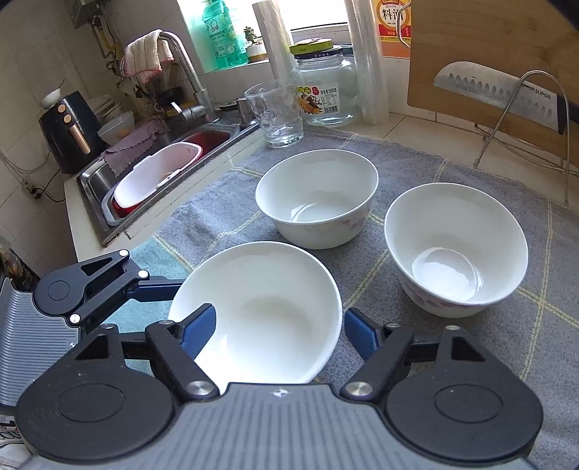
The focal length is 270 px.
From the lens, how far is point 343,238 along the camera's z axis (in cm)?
21.3

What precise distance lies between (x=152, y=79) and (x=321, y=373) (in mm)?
1072

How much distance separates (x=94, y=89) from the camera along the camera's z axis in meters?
1.101

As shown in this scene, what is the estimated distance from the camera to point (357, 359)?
6.57 inches

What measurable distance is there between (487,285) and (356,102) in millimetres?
356

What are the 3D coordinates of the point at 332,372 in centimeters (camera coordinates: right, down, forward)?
(3.5, 8.4, 16.6)

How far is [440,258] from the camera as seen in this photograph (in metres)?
0.193

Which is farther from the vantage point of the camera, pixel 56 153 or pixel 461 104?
pixel 56 153

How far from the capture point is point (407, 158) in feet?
0.966

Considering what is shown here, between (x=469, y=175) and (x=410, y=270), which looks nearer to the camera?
(x=410, y=270)

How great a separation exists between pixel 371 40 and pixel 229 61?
478 millimetres

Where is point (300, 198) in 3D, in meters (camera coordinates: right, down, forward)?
(0.020, -0.050, 0.267)

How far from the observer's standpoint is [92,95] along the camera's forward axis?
1139 millimetres

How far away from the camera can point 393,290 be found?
0.636ft

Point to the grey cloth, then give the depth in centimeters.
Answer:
(452, 170), 25.8 centimeters

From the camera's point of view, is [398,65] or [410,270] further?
[398,65]

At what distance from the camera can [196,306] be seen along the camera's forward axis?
16.2 cm

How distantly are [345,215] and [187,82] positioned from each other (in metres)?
0.863
